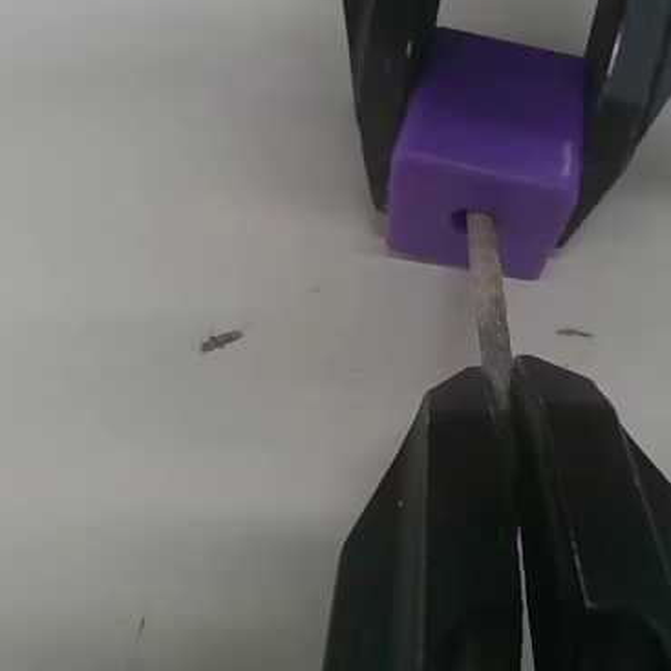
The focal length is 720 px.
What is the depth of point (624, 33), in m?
0.11
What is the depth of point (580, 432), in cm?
7.3
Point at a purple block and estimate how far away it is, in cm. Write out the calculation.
Location: (487, 181)
Endpoints: (400, 137), (579, 173)
Apparent span = sqrt((579 - 400)**2 + (173 - 137)**2) = 183 px
Physical span ~ 2.8 cm
Distance from the camera = focal length * physical span / apparent span = 720 * 2.8 / 183 = 11.0 cm
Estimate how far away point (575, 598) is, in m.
0.06
